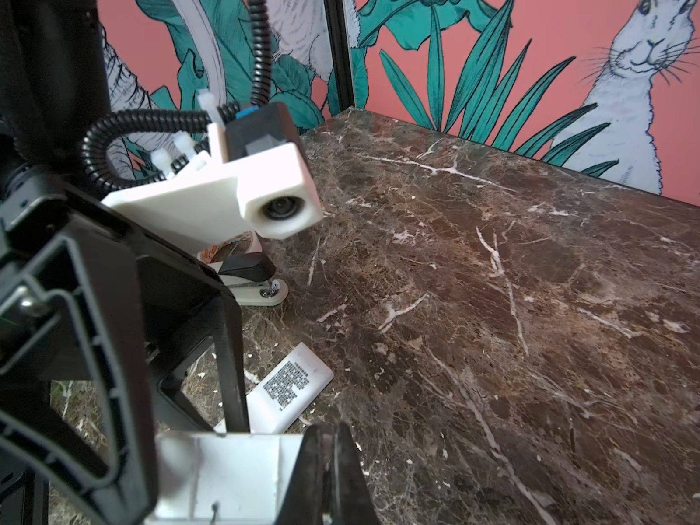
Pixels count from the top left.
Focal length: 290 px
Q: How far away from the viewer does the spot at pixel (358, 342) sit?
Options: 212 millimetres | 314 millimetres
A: 314 millimetres
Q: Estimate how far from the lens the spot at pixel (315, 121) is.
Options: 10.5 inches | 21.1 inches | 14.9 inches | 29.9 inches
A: 29.9 inches
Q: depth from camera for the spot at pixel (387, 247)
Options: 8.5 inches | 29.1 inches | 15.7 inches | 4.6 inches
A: 15.7 inches
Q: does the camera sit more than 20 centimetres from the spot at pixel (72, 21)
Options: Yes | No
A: No
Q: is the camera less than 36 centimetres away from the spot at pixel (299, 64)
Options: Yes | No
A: No
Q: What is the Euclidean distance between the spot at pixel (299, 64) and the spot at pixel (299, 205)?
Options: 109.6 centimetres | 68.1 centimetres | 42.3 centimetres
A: 68.1 centimetres
